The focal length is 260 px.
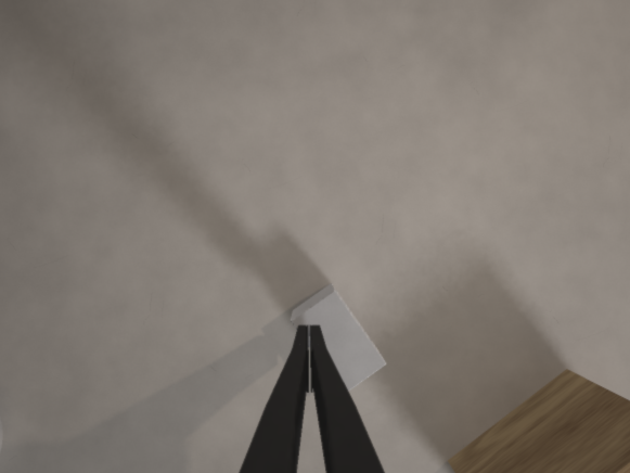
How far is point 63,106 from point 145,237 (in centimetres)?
11.3

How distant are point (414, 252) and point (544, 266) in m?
0.097

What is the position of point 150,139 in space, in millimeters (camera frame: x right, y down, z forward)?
(-121, -71, 187)

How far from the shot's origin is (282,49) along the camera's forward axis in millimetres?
190

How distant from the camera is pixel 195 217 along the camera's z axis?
0.187m

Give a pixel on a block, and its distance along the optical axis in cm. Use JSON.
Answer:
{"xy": [341, 335], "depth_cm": 16.4}

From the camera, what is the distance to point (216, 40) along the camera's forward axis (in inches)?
7.42

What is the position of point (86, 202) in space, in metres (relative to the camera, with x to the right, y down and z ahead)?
(-0.167, -0.025, 0.185)

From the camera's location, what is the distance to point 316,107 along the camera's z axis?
190 mm

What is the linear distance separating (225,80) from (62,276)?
185 millimetres

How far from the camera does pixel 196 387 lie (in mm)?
186

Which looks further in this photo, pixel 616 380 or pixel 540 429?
pixel 616 380

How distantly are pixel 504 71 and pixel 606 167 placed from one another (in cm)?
10.4

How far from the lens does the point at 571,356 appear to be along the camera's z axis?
194 millimetres

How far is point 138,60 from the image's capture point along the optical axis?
0.187 m

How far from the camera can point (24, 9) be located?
185 millimetres
